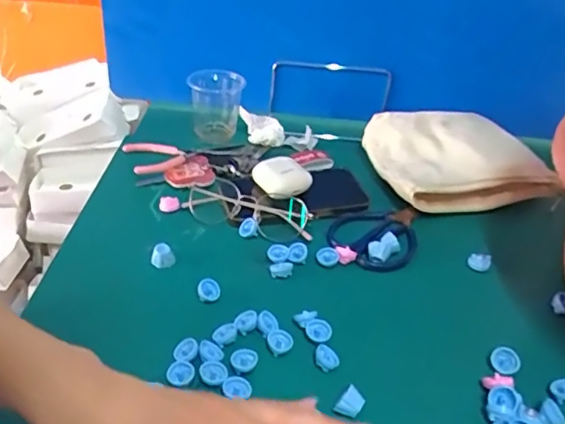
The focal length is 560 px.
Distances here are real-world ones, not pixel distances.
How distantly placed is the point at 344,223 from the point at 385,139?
0.399 ft

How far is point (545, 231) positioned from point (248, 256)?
30.1 centimetres

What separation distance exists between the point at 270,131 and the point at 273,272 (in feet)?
0.743

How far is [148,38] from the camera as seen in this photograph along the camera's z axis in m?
0.674

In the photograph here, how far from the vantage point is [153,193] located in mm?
570

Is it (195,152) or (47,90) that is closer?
(195,152)

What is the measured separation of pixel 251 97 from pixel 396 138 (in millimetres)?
238

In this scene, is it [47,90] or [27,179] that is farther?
[47,90]

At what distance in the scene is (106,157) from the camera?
82.2 centimetres

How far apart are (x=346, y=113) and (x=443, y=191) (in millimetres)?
270

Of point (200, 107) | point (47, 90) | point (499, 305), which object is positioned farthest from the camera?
point (47, 90)

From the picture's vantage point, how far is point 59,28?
114.8 cm

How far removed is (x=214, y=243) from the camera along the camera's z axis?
20.26 inches

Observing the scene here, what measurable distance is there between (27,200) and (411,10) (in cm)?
61.7

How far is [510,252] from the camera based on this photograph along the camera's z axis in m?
0.537

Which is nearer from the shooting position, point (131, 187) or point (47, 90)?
point (131, 187)

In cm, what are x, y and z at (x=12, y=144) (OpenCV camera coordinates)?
(-39.5, -9.8, 79.5)

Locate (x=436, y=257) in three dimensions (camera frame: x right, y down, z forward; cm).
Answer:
(14.2, 4.2, 52.4)

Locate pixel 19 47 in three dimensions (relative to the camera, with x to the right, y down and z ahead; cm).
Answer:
(-56.9, -35.6, 117.6)

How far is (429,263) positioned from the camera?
51.6 centimetres

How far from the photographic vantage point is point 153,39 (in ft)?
2.209

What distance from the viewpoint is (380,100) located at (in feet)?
2.455

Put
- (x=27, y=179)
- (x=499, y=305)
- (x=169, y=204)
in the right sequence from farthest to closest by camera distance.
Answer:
(x=27, y=179), (x=169, y=204), (x=499, y=305)
